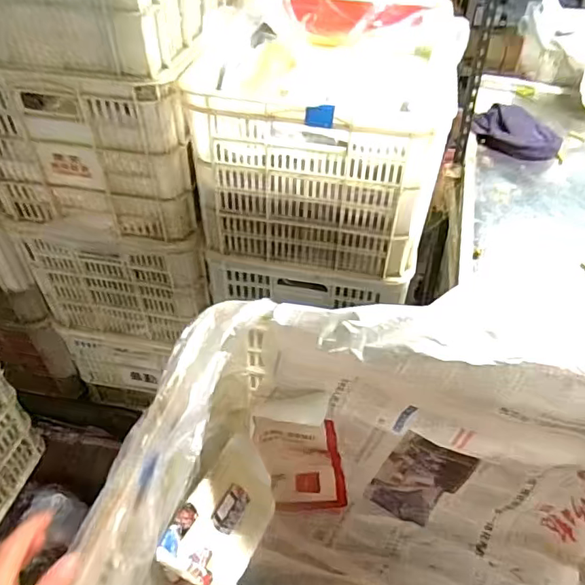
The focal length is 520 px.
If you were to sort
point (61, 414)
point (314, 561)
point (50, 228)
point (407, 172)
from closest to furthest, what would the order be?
point (314, 561) → point (407, 172) → point (50, 228) → point (61, 414)

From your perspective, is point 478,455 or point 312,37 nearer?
point 478,455

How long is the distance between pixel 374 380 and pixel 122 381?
964mm

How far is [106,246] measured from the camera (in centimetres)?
106.6

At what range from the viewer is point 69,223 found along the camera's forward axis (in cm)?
102.9

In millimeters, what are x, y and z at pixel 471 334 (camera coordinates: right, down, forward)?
(210, 50, 601)

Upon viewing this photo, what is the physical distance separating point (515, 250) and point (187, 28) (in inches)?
26.82

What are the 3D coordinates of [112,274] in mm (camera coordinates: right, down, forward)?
(-388, -38, 1130)

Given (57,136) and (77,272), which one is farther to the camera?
(77,272)

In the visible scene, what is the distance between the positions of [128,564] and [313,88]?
778 mm

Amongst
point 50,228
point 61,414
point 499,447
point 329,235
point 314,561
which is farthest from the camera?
point 61,414

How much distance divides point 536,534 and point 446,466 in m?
0.19

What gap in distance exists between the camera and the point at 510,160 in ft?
3.91

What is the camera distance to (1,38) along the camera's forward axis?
80.3cm

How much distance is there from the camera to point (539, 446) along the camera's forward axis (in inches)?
25.47

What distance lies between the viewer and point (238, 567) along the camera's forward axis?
627 mm

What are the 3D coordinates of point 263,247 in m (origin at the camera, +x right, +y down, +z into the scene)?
(-0.053, -0.084, 0.985)

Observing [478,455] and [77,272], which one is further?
[77,272]

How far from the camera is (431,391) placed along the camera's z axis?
2.060ft

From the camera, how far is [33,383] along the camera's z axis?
144.0 cm

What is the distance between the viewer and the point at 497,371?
0.59 m

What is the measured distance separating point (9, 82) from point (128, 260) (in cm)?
36.6

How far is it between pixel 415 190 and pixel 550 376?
38.3 cm
